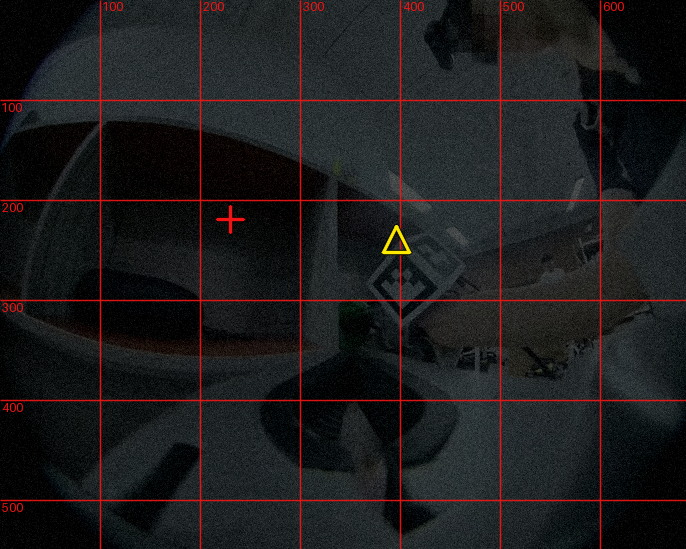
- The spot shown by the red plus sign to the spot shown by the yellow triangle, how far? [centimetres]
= 34.9
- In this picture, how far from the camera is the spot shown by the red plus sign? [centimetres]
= 22.5
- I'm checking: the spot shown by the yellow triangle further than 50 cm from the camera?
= No
